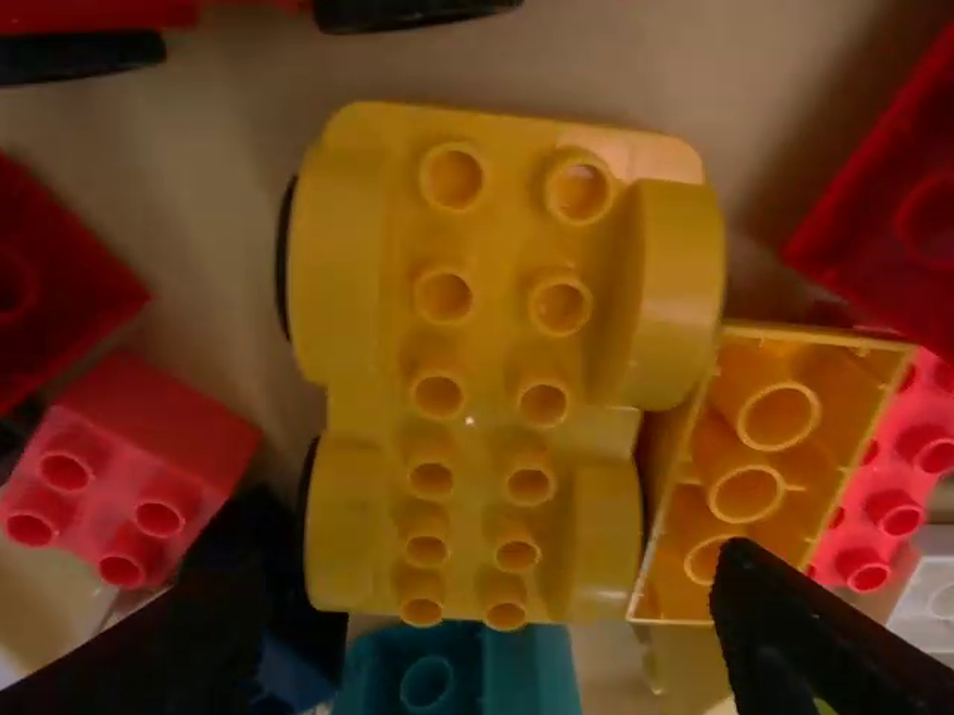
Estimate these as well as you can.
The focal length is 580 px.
(1) From where this photo was taken, how far away is the yellow brick seen at column 759, row 483?
(A) 66.8 cm (B) 18.8 cm (C) 10.0 cm (D) 35.4 cm
Solution: (C) 10.0 cm
(2) Where does the yellow brick seen at column 759, row 483 sit, left or right, with respect to the gripper?
(A) left (B) right
Solution: (B) right
(3) wrist cam: the yellow brick seen at column 759, row 483 above or below the jaws' center line, how far
Solution: Up: 1.0 cm.
